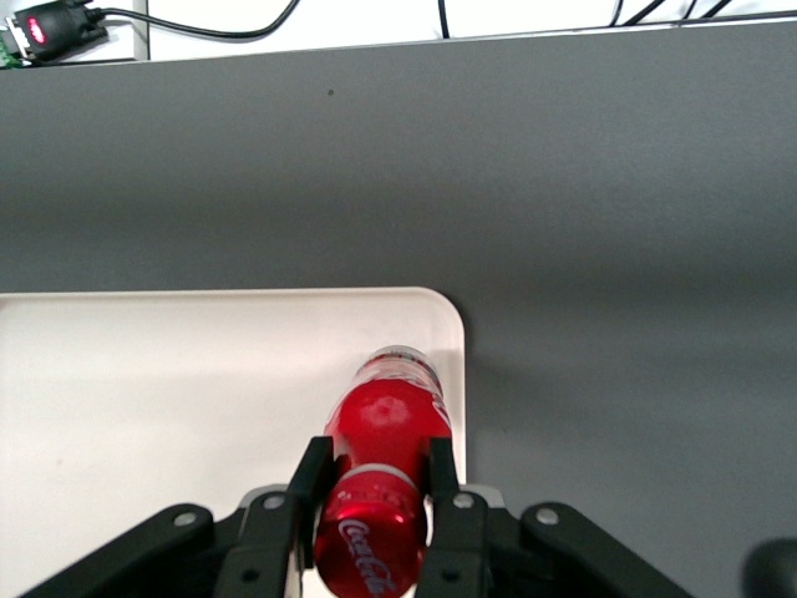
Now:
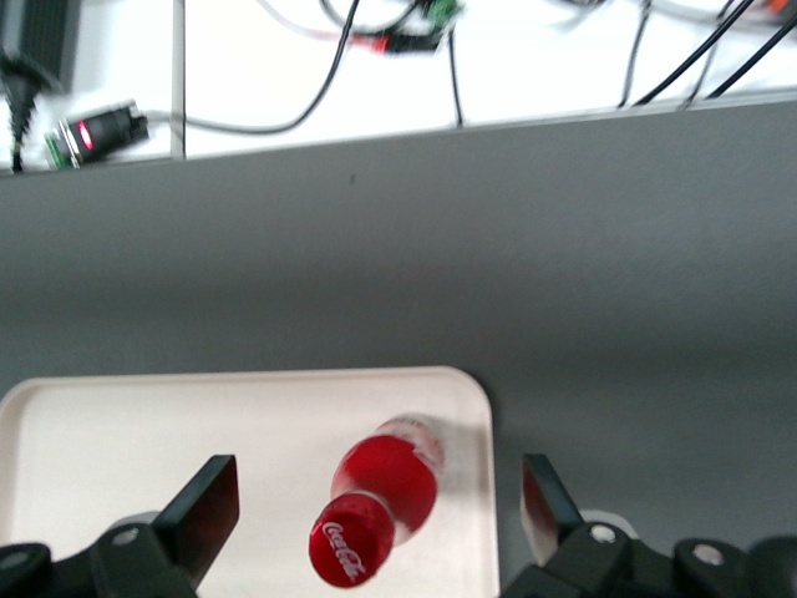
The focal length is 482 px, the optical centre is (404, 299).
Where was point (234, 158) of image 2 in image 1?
[204, 65]
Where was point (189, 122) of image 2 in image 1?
[154, 23]
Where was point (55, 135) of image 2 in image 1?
[2, 31]
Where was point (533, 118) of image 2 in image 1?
[521, 33]
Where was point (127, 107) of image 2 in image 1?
[82, 4]
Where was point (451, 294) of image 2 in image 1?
[429, 215]
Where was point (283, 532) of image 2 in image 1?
[258, 445]
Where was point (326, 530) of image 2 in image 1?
moved
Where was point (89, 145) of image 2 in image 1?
[40, 42]
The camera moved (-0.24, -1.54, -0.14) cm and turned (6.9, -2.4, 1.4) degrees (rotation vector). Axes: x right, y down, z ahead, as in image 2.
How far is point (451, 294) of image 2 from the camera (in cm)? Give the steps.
Same point in image 1: (429, 215)
Lens distortion: small
Without the rotation = (429, 215) rotated by (-6.9, 2.4, -1.4) degrees = (448, 273)
Parallax in y = 273 - 294 = -21 px
Pixels from centre = 273 - 299 = -26 px
Depth = (focal length · move down - pixels from centre · move ahead) / parallax = (482 · (-1.54) - (-26) · (-0.14)) / (-21) = (-742.28 - 3.64) / (-21) = -745.92 / (-21) = 35.5 cm
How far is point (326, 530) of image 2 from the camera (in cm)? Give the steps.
Same point in image 1: it moved, so can't triangulate
Estimated depth ≈ 17.7 cm
